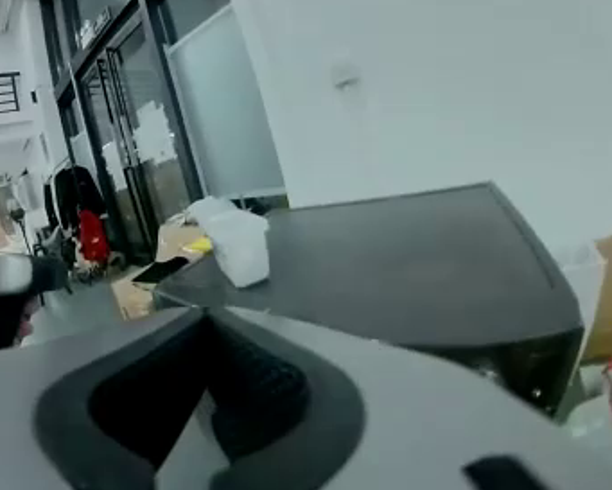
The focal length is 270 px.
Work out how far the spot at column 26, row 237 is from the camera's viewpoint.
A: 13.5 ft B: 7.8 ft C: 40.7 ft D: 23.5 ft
B
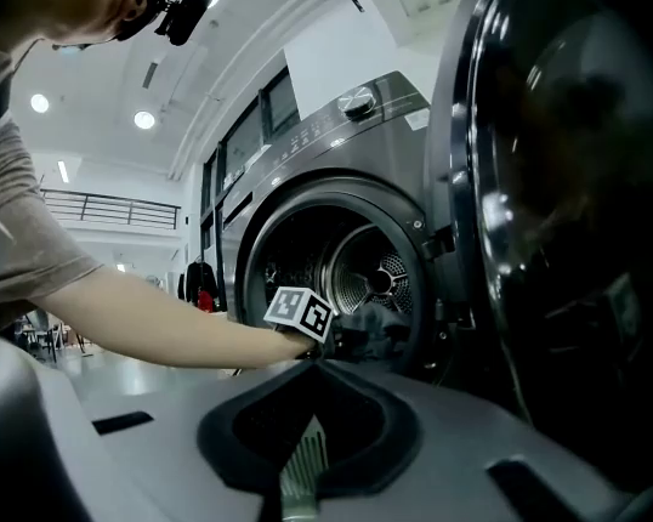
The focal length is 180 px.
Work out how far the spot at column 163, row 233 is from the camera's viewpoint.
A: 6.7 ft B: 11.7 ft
B
